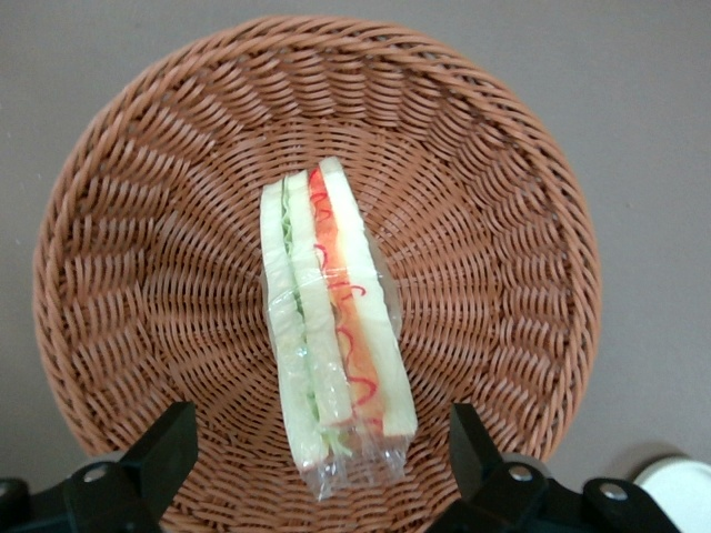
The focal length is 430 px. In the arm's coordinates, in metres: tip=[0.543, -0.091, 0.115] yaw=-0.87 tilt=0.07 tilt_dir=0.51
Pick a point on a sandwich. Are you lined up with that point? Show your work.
Sandwich: pixel (333, 322)
Spot straight below the gripper: (326, 410)
Offset right in the picture ≈ 0.002 m
Offset up in the picture ≈ 0.031 m
Picture right, in the arm's axes = (cos(yaw), sin(yaw)) = (cos(-0.87), sin(-0.87)) = (0.645, -0.764)
Picture up, in the arm's axes = (-sin(yaw), cos(yaw)) = (0.764, 0.645)
Move = offset right × picture right + offset up × picture up = 0.002 × (0.645, -0.764) + 0.031 × (0.764, 0.645) = (0.025, 0.018) m
Goal = tip + move = (0.543, -0.091) + (0.025, 0.018) = (0.568, -0.073) m
Distance to move = √(0.025² + 0.018²) = 0.031 m
Lined up (within 0.02 m)? 0.031 ≥ 0.02, so no
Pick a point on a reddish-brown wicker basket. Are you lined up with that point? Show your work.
Reddish-brown wicker basket: pixel (146, 222)
Spot straight below the gripper: (326, 410)
Offset right in the picture ≈ -0.111 m
Offset up in the picture ≈ 0.074 m
Picture right, in the arm's axes = (cos(yaw), sin(yaw)) = (cos(-0.87), sin(-0.87)) = (0.645, -0.764)
Picture up, in the arm's axes = (-sin(yaw), cos(yaw)) = (0.764, 0.645)
Move = offset right × picture right + offset up × picture up = -0.111 × (0.645, -0.764) + 0.074 × (0.764, 0.645) = (-0.015, 0.133) m
Goal = tip + move = (0.543, -0.091) + (-0.015, 0.133) = (0.528, 0.042) m
Distance to move = √((-0.015)² + 0.133²) = 0.134 m
Lined up (within 0.02 m)? 0.134 ≥ 0.02, so no
